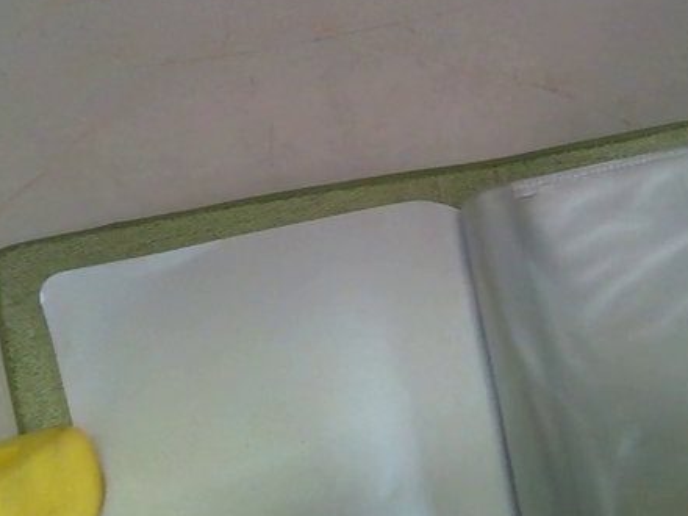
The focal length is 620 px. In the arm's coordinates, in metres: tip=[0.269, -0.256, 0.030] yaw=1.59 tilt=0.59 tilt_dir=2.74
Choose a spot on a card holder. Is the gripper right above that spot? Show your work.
Card holder: pixel (357, 371)
Spot straight below the gripper: (376, 435)
Gap right in the image ≈ -0.004 m
Gap up in the image ≈ 0.011 m
Image right, in the arm's axes = (cos(yaw), sin(yaw)) = (cos(1.59), sin(1.59)) = (-0.019, 1.000)
Image up, in the arm's axes = (-sin(yaw), cos(yaw)) = (-1.000, -0.019)
Move = gap right × image right + gap up × image up = -0.004 × (-0.019, 1.000) + 0.011 × (-1.000, -0.019) = (-0.011, -0.004) m
New position = tip + move = (0.269, -0.256) + (-0.011, -0.004) = (0.258, -0.260) m
Distance to move = √((-0.011)² + (-0.004)²) = 0.012 m
Lined up (within 0.02 m)? 0.012 < 0.02, so yes
